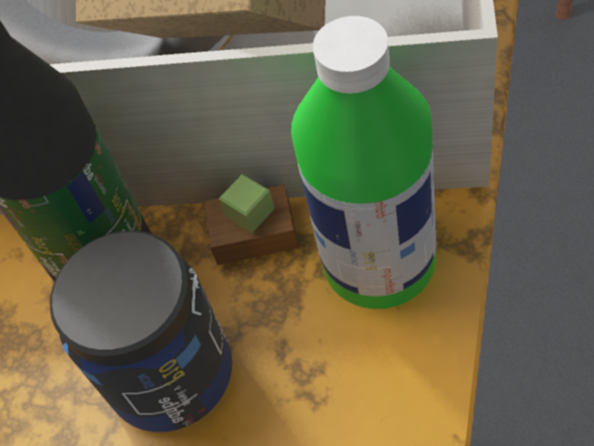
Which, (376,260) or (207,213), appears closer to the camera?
(376,260)

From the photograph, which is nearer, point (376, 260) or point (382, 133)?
point (382, 133)

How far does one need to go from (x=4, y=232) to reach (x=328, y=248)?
217mm

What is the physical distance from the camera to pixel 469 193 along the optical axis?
0.52 m

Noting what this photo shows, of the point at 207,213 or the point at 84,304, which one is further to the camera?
the point at 207,213

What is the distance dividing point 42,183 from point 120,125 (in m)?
0.09

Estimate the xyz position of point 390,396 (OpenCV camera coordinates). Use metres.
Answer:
(0.047, 0.088, 0.459)

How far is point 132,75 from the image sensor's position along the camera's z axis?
17.66 inches

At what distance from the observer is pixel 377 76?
36.3 cm

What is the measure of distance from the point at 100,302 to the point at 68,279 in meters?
0.02

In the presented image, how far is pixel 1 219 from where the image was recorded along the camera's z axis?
0.56m

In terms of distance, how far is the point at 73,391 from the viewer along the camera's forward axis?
486 millimetres

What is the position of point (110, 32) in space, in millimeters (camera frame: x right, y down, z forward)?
(-111, -113, 540)

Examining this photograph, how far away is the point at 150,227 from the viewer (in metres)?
0.54

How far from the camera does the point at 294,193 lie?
0.53 m

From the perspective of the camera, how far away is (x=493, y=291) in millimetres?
1490

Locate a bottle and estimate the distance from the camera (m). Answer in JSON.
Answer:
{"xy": [367, 168], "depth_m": 0.385}

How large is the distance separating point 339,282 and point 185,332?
103 mm
